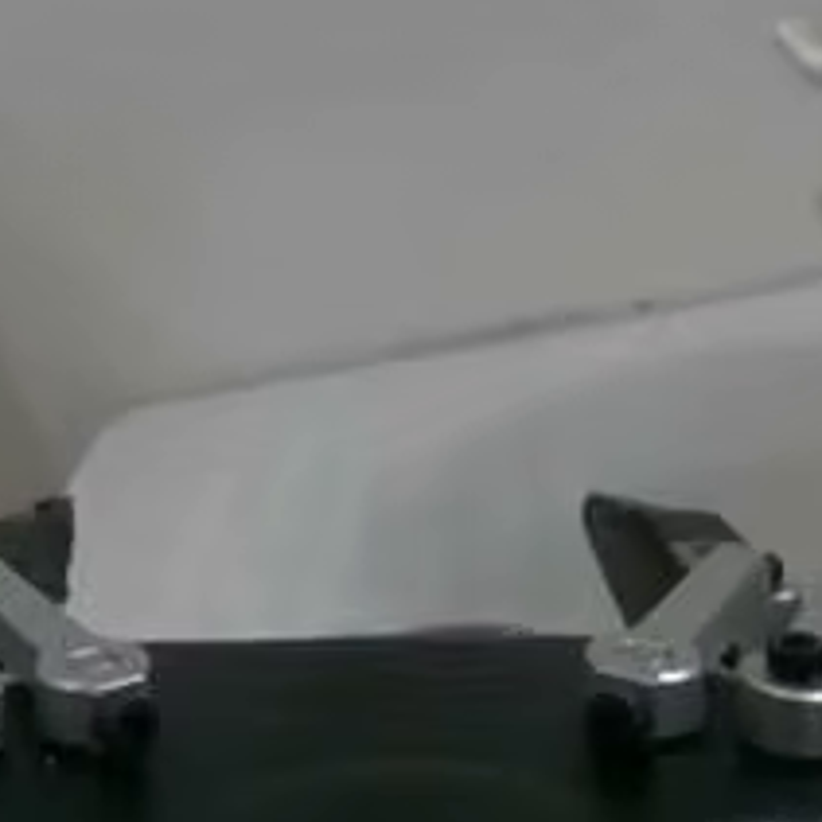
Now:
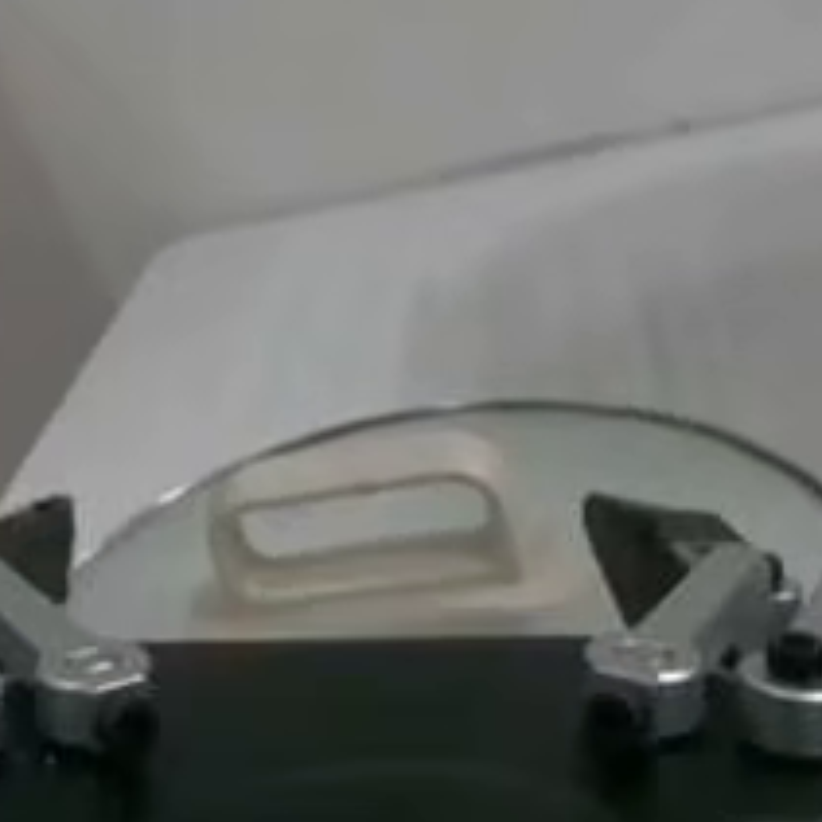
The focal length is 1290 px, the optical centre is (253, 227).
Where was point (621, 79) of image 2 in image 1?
[585, 257]
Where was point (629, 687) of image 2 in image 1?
on the gripper
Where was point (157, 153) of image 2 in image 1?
[111, 320]
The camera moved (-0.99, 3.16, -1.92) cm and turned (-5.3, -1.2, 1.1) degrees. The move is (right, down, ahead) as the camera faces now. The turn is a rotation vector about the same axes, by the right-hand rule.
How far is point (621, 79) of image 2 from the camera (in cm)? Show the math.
Same point in image 1: (585, 257)
Lens distortion: small
Corrected for the turn = (585, 257) rotated by (5.3, 1.2, -1.1) degrees = (614, 131)
Shift in y = 131 - 79 = 52 px
Pixels from centre = 131 - 227 = -96 px
Depth = (focal length * move down - pixels from centre * move ahead) / shift = (1290 * 3.16 - (-96) * (-1.92)) / 52 = (4076.4 - 184.32) / 52 = 3892.08 / 52 = 74.8 cm
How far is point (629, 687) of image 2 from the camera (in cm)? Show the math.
Same point in image 1: it moves with the camera, so can't triangulate
Depth ≈ 15.1 cm
